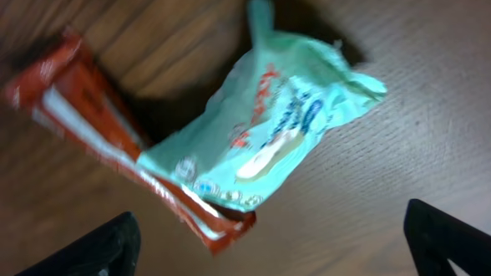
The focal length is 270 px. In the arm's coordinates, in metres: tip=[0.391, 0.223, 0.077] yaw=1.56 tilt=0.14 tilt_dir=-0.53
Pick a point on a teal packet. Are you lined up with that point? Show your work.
Teal packet: pixel (292, 94)
Spot straight below the gripper: (271, 156)
Offset right in the picture ≈ 0.008 m
Offset up in the picture ≈ 0.033 m
Picture right, in the arm's axes = (cos(yaw), sin(yaw)) = (cos(1.56), sin(1.56)) = (0.011, 1.000)
Picture up, in the arm's axes = (-sin(yaw), cos(yaw)) = (-1.000, 0.011)
Move = offset right × picture right + offset up × picture up = 0.008 × (0.011, 1.000) + 0.033 × (-1.000, 0.011) = (-0.033, 0.008) m
Target = tip + move = (0.391, 0.223) + (-0.033, 0.008) = (0.358, 0.231) m
Distance to move = √((-0.033)² + 0.008²) = 0.034 m
Lined up (within 0.02 m)? 0.034 ≥ 0.02, so no
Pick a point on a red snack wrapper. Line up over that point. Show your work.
Red snack wrapper: pixel (60, 89)
Spot straight below the gripper: (271, 156)
Offset right in the picture ≈ -0.115 m
Offset up in the picture ≈ 0.023 m
Picture right, in the arm's axes = (cos(yaw), sin(yaw)) = (cos(1.56), sin(1.56)) = (0.011, 1.000)
Picture up, in the arm's axes = (-sin(yaw), cos(yaw)) = (-1.000, 0.011)
Move = offset right × picture right + offset up × picture up = -0.115 × (0.011, 1.000) + 0.023 × (-1.000, 0.011) = (-0.024, -0.115) m
Target = tip + move = (0.391, 0.223) + (-0.024, -0.115) = (0.367, 0.108) m
Distance to move = √((-0.024)² + (-0.115)²) = 0.117 m
Lined up before the move (within 0.02 m)? 0.117 ≥ 0.02, so no
